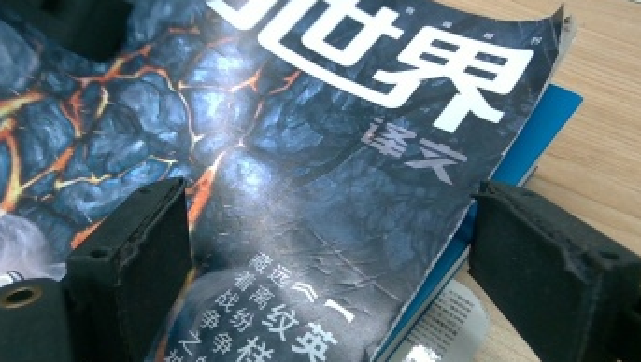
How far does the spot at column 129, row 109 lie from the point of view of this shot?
~130 mm
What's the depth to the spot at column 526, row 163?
~113 mm
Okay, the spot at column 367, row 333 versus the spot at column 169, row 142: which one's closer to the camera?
the spot at column 367, row 333
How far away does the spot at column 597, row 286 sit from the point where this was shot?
~64 mm
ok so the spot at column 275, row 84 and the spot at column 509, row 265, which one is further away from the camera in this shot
the spot at column 275, row 84
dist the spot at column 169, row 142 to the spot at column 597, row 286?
~104 mm
